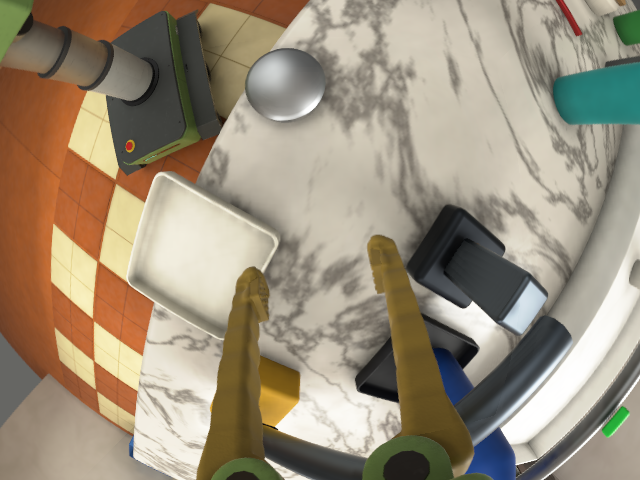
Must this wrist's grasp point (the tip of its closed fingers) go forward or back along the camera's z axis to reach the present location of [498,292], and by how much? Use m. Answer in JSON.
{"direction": "back", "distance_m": 0.030}

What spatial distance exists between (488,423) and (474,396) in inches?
0.71

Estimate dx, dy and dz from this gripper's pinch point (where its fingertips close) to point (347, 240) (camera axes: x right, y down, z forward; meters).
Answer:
(0.027, -0.019, 0.066)

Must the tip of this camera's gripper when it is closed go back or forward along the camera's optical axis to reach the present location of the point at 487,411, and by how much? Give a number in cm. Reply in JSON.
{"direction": "back", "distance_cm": 8.1}

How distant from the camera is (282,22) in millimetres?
836

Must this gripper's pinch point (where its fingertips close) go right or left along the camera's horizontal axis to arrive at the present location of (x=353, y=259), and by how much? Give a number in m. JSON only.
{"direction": "right", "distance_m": 0.034}

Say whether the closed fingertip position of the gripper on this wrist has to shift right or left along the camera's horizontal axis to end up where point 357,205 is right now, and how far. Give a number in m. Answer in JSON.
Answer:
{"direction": "right", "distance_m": 0.036}

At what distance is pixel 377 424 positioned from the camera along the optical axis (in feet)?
1.06

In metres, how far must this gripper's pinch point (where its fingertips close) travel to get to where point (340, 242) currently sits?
0.07

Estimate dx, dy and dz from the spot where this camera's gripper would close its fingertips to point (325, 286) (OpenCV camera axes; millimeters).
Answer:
(7, 26, 78)

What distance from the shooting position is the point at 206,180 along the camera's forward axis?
0.714 ft

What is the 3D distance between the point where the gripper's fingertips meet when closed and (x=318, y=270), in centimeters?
7.4

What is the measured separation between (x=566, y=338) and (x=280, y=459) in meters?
0.20

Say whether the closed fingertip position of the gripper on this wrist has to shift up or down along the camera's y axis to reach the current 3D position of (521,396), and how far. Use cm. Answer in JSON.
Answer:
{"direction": "down", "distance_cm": 6.1}

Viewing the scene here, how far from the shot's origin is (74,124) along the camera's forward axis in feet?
2.91

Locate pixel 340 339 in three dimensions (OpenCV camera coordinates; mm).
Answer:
(22, 109, 269)

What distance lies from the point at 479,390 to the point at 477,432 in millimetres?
24

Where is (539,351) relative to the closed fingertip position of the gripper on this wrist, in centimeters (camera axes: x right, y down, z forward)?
(11.8, 3.9, -8.0)

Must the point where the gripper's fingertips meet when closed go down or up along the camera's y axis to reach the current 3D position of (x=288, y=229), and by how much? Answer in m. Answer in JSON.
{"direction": "up", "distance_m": 0.029}

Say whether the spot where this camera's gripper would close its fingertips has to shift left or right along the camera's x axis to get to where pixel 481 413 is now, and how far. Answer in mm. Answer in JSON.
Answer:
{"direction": "right", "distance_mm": 83}
